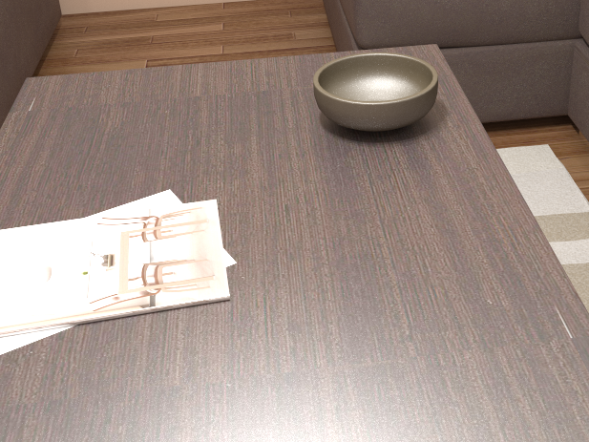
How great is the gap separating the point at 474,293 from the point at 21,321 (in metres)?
0.57

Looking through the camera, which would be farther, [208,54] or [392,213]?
[208,54]

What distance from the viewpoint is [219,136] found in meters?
1.49

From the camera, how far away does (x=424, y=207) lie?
125cm

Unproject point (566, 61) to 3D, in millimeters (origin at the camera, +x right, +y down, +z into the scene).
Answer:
(808, -474, 2446)

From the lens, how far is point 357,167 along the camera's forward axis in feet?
4.49

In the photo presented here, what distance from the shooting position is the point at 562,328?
1009 millimetres

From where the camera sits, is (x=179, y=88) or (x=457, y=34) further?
(x=457, y=34)

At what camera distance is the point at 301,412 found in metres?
0.93

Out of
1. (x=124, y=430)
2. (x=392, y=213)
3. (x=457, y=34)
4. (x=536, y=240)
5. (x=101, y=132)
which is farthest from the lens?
(x=457, y=34)

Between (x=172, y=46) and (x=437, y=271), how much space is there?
2.48m

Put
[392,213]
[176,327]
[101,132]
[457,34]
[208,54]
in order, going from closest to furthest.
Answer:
1. [176,327]
2. [392,213]
3. [101,132]
4. [457,34]
5. [208,54]

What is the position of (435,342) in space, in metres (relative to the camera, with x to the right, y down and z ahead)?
(0.17, 0.15, 1.01)

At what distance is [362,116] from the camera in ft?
4.57

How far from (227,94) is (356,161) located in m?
0.37

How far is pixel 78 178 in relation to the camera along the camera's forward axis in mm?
1404

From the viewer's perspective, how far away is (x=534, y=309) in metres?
1.04

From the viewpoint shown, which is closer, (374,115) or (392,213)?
(392,213)

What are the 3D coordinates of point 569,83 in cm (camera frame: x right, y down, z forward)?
(83, -41, 248)

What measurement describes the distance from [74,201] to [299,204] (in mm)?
351

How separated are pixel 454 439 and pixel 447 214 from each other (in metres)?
0.43

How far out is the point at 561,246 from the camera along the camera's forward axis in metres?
2.07

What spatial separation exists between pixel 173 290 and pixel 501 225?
1.54 ft
